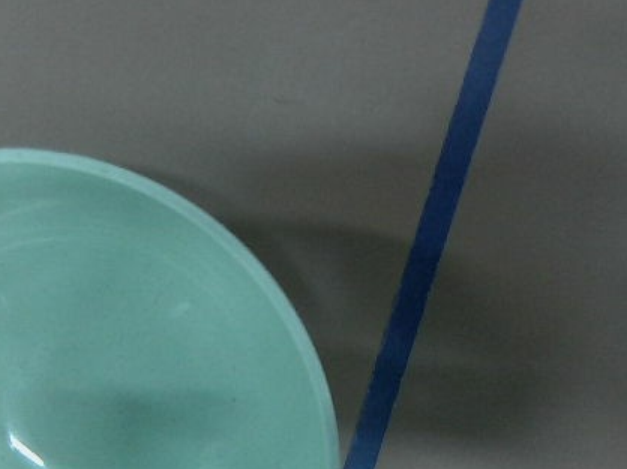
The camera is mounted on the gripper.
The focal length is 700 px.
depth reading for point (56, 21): 217 mm.
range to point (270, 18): 214 mm.
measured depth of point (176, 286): 207 mm.
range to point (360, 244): 215 mm.
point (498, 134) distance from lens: 212 mm.
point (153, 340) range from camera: 210 mm.
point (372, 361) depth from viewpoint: 218 mm.
